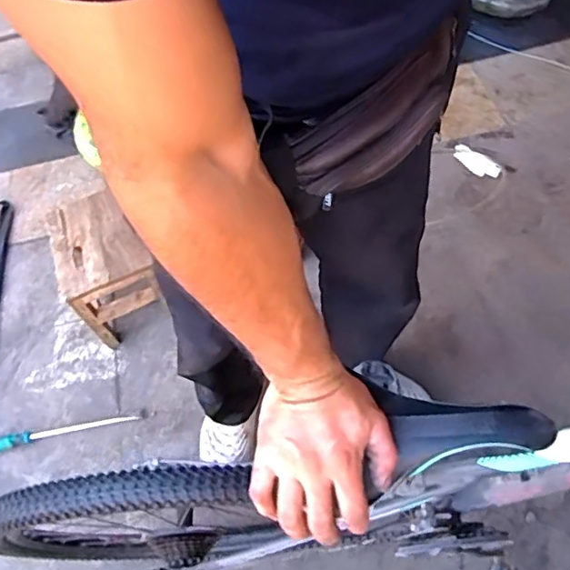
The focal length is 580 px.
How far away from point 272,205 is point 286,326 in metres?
0.11

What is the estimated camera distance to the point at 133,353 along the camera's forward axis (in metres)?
1.44

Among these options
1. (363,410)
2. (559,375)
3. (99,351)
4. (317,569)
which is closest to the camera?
(363,410)

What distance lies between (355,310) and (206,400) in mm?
378

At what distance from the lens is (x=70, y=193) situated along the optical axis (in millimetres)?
1736

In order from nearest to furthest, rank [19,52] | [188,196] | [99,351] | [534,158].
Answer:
[188,196], [99,351], [534,158], [19,52]

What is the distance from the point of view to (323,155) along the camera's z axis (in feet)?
1.69

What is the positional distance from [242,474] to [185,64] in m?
0.56

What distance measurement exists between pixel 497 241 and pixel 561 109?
0.53 metres

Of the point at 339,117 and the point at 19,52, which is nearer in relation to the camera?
the point at 339,117

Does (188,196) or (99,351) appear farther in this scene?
(99,351)

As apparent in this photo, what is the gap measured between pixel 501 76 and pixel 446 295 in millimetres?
821

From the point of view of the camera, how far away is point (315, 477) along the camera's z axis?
485 millimetres

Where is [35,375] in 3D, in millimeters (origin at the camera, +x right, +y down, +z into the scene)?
(-612, 221, 1424)

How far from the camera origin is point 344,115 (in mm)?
511

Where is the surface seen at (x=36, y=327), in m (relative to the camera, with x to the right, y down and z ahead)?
(-0.644, 0.110, 1.505)

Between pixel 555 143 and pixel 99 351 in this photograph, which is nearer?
pixel 99 351

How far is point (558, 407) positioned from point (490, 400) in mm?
143

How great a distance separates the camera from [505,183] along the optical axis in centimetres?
154.7

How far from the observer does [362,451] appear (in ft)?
1.62

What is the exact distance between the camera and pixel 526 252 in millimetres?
1483

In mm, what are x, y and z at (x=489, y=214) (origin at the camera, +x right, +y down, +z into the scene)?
(543, -189, 1519)

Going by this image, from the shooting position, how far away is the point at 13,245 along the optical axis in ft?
5.38
